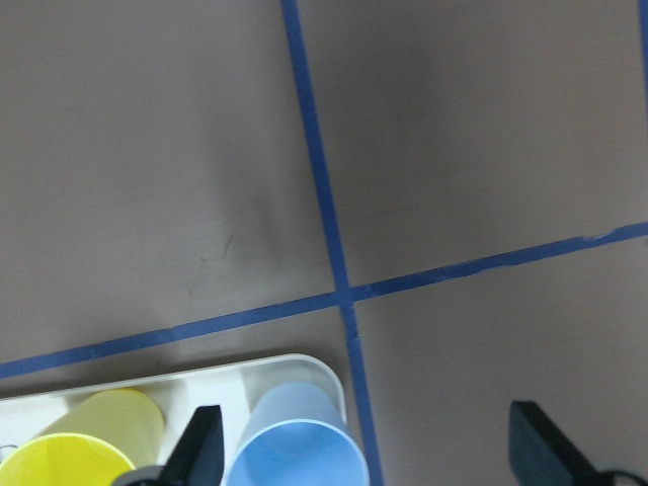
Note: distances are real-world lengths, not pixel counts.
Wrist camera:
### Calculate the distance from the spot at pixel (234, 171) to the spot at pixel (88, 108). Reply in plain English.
Roughly 97 millimetres.

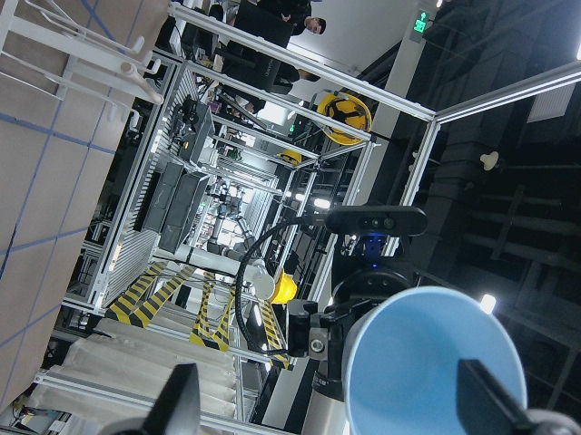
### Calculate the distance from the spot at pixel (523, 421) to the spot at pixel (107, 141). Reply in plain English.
Roughly 1201 millimetres.

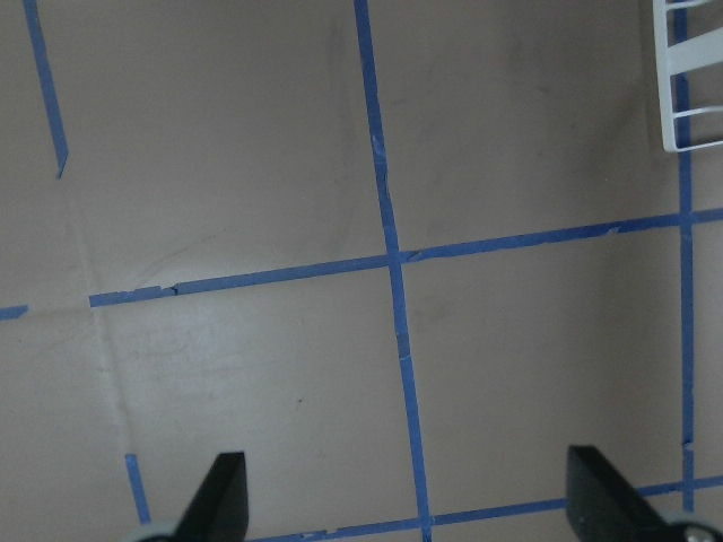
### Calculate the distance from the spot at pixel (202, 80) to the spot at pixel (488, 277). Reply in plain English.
Roughly 271 millimetres.

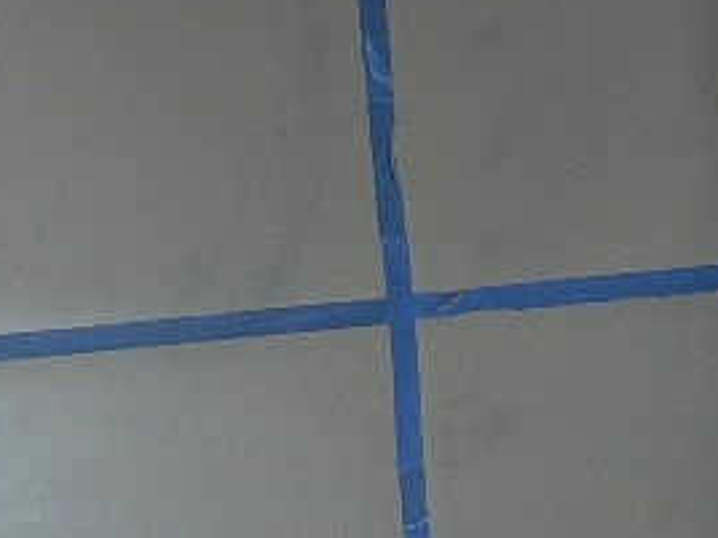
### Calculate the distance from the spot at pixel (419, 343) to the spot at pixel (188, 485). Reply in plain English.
Roughly 104 millimetres.

